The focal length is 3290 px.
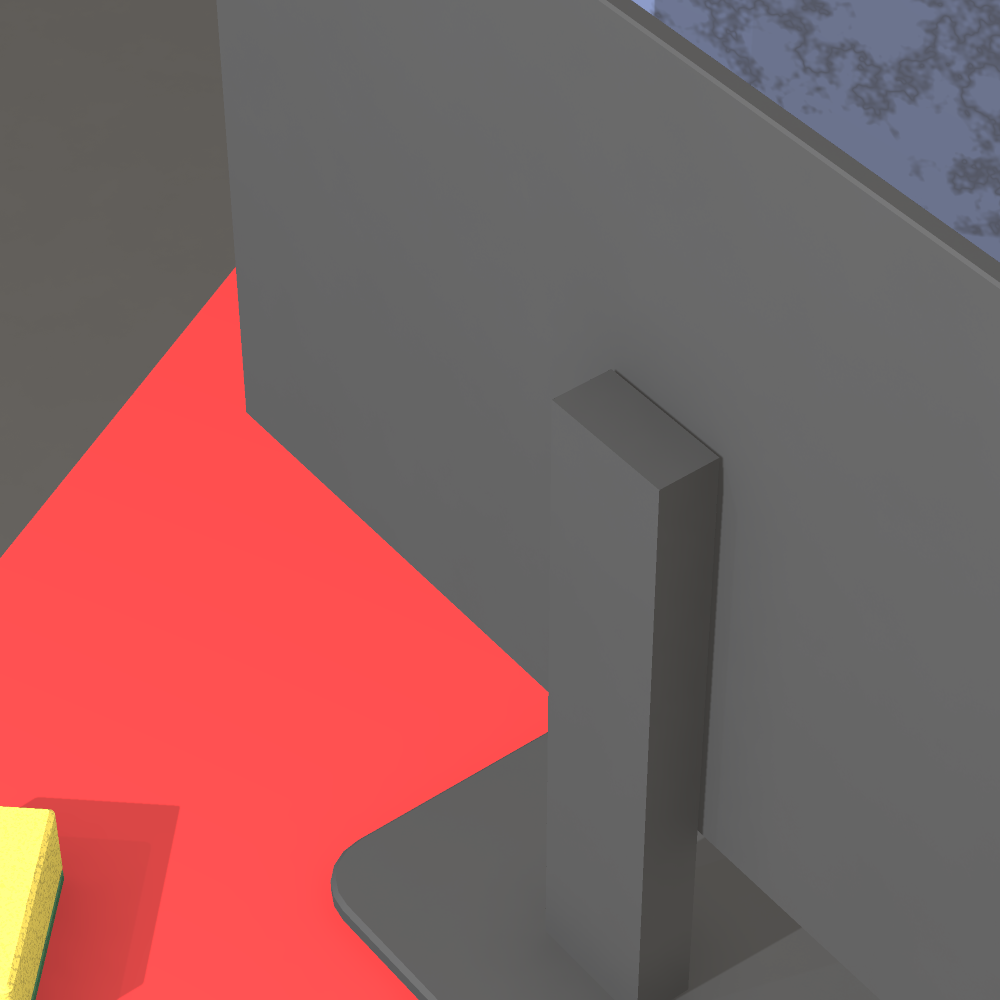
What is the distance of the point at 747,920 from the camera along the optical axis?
1262 millimetres

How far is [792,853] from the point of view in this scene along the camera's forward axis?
3.708 feet

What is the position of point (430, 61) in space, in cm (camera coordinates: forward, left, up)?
(109.9, 2.3, 14.6)

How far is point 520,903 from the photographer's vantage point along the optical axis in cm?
126.9

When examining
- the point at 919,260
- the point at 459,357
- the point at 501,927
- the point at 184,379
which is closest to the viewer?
the point at 919,260

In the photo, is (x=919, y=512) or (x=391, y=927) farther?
(x=391, y=927)

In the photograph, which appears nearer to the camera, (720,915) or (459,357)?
(459,357)

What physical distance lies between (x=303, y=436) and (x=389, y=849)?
167 millimetres

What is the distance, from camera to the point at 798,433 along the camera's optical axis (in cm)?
101.3

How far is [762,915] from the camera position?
1.264m

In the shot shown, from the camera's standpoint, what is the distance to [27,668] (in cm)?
137.5

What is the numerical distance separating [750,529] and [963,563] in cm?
10.7

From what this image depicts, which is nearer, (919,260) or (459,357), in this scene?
(919,260)

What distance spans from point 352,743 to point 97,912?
0.430ft

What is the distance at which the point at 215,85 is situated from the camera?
298.9 cm

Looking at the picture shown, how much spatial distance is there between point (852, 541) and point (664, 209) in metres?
0.118

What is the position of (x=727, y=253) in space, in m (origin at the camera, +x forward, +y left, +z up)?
(1.002, -0.069, 0.075)

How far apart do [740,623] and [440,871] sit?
23.9 cm

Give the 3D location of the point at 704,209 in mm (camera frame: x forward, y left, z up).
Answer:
(1002, -62, 88)

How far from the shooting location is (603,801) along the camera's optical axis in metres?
1.170

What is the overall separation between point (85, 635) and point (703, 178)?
485 millimetres

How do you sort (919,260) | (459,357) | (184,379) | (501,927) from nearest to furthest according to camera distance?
1. (919,260)
2. (459,357)
3. (501,927)
4. (184,379)

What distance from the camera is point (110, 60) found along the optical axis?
9.902ft
